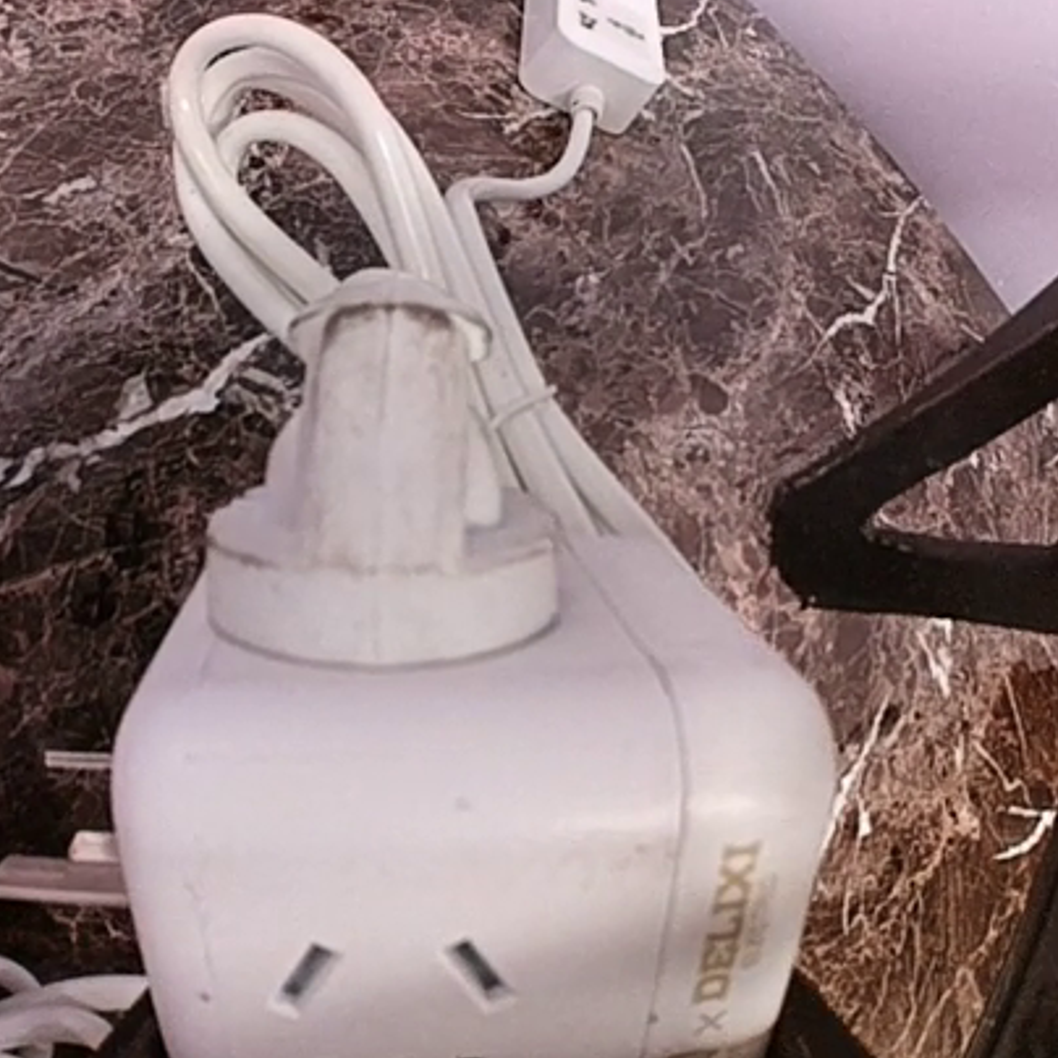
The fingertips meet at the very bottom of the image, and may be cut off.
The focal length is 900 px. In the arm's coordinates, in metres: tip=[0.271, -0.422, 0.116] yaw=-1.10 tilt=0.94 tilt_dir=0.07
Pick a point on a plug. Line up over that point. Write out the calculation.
Plug: pixel (587, 11)
Where the gripper would land: (486, 1008)
Offset right in the picture ≈ 0.084 m
Offset up in the picture ≈ 0.319 m
Picture right, in the arm's axes = (cos(yaw), sin(yaw)) = (cos(-1.10), sin(-1.10)) = (0.454, -0.891)
Picture up, in the arm's axes = (-sin(yaw), cos(yaw)) = (0.891, 0.454)
Move = offset right · picture right + offset up · picture up = 0.084 · (0.454, -0.891) + 0.319 · (0.891, 0.454) = (0.322, 0.070) m
Target = tip + move = (0.271, -0.422) + (0.322, 0.070) = (0.593, -0.352) m
Length of the move = √(0.322² + 0.070²) = 0.330 m
Lined up already (within 0.02 m)? 0.330 ≥ 0.02, so no
